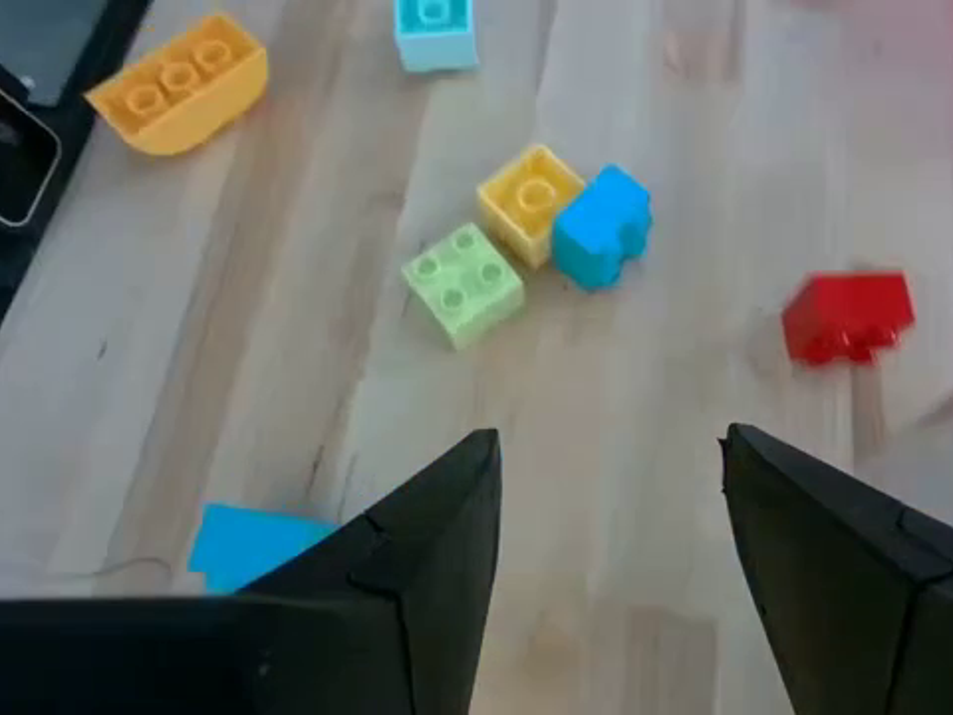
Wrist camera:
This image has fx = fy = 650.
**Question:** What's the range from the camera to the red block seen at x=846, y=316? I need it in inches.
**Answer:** I'd estimate 8 inches.

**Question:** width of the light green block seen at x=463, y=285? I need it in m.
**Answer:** About 0.03 meters, judging by the image.

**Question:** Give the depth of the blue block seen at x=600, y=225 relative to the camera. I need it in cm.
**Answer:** Maybe 22 centimeters.

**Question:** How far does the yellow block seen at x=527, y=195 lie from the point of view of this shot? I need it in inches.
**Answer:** The camera is 9 inches from the yellow block seen at x=527, y=195.

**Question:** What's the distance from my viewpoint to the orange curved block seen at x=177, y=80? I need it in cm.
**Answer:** It's about 26 centimeters away.

